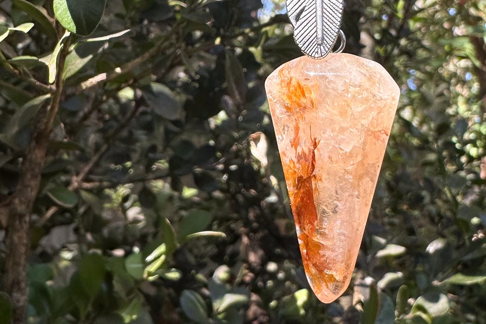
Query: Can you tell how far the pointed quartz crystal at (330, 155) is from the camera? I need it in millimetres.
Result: 188 millimetres.
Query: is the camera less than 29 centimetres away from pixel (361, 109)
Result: Yes.
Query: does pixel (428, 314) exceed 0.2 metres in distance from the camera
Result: Yes.
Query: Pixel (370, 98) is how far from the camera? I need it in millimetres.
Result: 188 millimetres.
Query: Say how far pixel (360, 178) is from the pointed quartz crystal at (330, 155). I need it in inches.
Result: 0.3 inches.
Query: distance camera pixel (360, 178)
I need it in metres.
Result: 0.191 metres.
